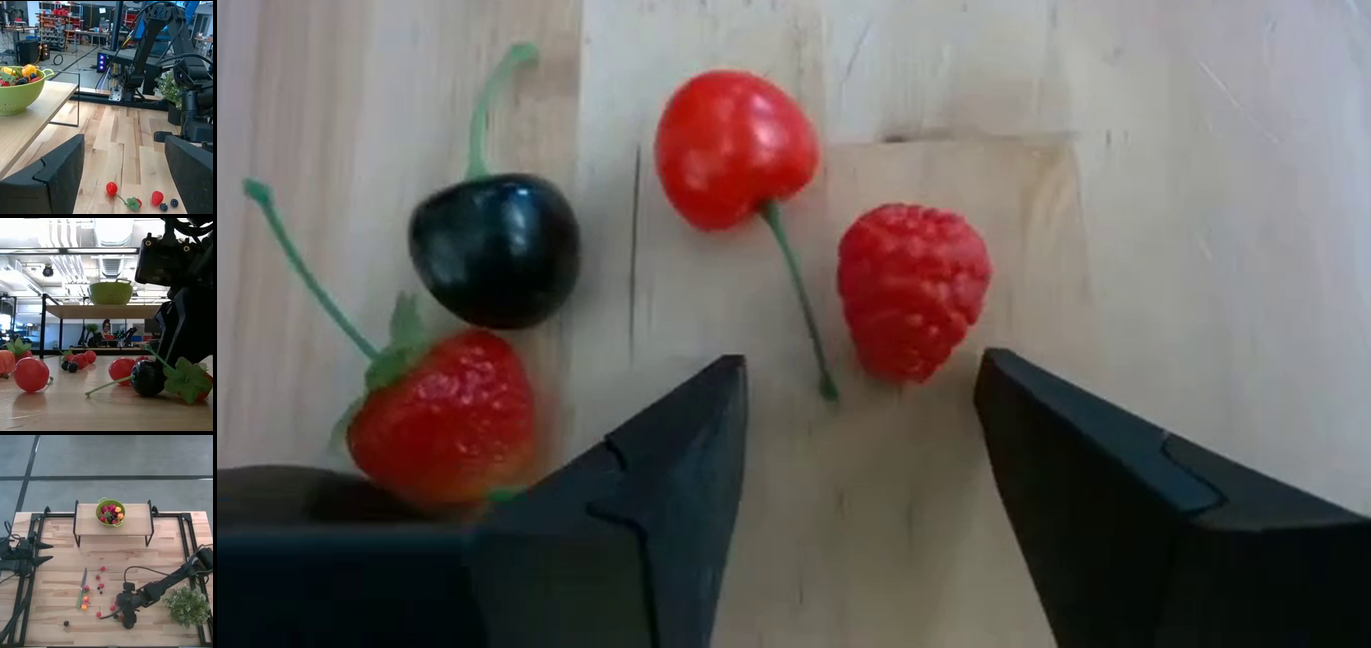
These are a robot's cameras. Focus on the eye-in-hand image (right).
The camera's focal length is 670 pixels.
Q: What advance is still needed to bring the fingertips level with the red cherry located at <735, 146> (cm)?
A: 0.7 cm
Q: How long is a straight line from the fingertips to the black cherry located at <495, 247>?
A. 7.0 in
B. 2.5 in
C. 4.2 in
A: B.
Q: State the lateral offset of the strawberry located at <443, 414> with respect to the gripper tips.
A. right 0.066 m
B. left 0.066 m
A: B.
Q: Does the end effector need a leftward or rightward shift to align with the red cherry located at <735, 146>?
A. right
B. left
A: B.
